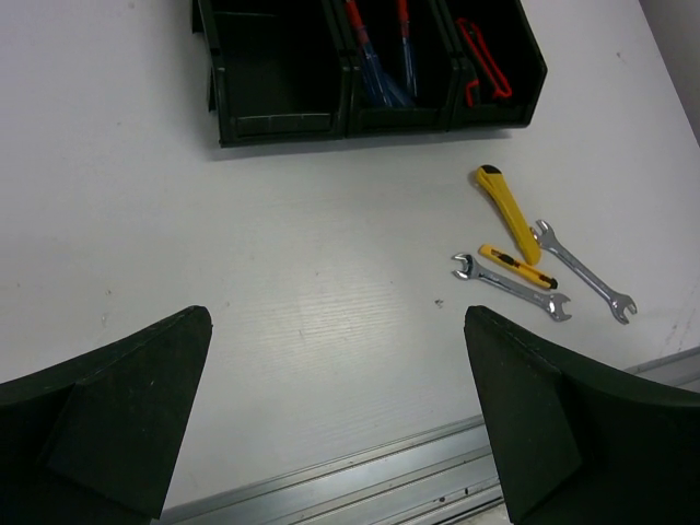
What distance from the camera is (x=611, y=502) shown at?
71mm

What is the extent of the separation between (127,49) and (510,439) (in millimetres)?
453

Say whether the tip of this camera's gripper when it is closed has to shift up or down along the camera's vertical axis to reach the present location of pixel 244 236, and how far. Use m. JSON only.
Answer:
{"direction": "up", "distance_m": 0.044}

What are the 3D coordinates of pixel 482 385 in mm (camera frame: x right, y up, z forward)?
(40, -36, 131)

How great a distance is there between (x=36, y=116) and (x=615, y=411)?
444 mm

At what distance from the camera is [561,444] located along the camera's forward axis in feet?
0.270

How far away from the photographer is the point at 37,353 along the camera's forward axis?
30.9 centimetres

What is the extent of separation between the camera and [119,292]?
1.108 feet

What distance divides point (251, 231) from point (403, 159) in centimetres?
18.6

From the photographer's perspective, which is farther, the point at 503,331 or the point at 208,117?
the point at 208,117

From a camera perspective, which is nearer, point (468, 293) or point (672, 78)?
point (468, 293)

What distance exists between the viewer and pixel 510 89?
1.589 ft

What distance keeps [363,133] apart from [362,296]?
0.163 meters

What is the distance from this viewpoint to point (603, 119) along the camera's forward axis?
59.8 centimetres

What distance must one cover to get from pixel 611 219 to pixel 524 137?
0.518 ft

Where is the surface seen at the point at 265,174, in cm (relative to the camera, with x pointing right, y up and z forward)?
(-8.4, 8.9, 40.7)

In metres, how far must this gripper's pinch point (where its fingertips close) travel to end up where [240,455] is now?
0.243

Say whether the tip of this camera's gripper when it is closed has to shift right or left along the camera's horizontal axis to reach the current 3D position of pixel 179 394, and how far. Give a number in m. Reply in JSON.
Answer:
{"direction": "left", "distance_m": 0.045}

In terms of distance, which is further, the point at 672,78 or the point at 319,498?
the point at 672,78

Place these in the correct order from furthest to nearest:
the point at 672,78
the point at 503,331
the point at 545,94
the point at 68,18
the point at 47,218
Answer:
the point at 672,78
the point at 545,94
the point at 68,18
the point at 47,218
the point at 503,331

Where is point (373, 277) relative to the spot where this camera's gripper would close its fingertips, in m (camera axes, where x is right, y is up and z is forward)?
(0.026, 0.007, 0.266)

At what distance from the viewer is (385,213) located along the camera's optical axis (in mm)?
439

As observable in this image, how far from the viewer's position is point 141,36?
1.320 feet

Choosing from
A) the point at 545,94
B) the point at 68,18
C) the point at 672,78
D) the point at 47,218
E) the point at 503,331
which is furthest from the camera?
the point at 672,78

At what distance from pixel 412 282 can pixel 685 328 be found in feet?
1.277

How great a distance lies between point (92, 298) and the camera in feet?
1.084

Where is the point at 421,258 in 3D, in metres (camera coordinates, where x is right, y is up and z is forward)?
(0.070, 0.010, 0.439)
